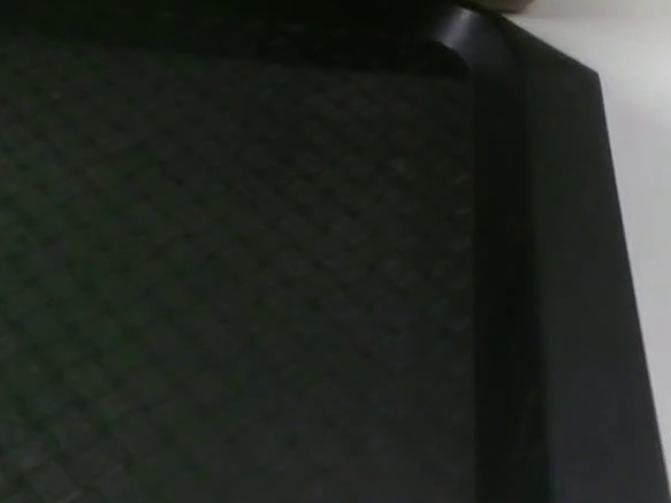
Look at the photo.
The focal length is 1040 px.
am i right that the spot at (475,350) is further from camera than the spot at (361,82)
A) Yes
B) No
B

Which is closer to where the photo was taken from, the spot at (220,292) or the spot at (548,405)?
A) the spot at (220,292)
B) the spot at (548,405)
B

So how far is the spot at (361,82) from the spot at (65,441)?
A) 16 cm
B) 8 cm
A

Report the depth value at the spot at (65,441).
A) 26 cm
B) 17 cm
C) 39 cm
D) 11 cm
A

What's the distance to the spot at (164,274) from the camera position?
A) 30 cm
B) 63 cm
A

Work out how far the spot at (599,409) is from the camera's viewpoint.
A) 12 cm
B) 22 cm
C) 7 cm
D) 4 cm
B

